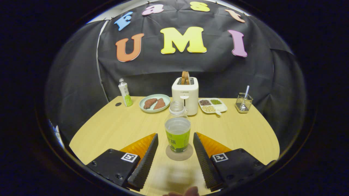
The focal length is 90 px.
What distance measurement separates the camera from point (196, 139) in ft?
0.40

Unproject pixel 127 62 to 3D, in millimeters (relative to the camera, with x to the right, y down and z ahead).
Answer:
(-423, -376, 598)

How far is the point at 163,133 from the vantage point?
1.063 ft

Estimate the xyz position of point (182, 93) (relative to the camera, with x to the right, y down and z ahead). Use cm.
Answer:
(2.4, -3.2, 34.7)

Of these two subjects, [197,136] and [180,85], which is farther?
[180,85]

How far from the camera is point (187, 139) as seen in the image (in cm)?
20.5

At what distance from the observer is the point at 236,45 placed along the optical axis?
421 millimetres

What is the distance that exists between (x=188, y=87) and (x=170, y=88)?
0.34 m

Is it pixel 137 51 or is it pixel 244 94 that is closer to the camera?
pixel 244 94

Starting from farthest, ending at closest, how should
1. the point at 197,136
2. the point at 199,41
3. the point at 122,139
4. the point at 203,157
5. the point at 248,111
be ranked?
the point at 199,41 > the point at 248,111 > the point at 122,139 > the point at 197,136 > the point at 203,157

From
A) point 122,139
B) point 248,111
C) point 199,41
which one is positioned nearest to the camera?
point 122,139

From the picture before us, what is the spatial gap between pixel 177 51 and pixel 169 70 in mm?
175

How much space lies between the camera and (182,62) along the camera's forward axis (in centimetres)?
58.2

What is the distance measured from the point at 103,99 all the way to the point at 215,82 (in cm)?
116.4

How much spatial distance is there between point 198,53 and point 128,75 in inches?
23.70

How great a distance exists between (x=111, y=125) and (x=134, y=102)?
0.917ft

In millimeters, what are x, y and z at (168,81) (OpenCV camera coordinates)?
(-66, -164, 653)

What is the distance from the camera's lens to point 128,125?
35.7cm

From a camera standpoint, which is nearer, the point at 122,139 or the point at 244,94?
the point at 122,139

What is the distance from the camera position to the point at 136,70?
632 mm

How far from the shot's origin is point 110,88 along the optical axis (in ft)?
2.37

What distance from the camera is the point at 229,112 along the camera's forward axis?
0.41 meters

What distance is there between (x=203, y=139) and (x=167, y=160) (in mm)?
184
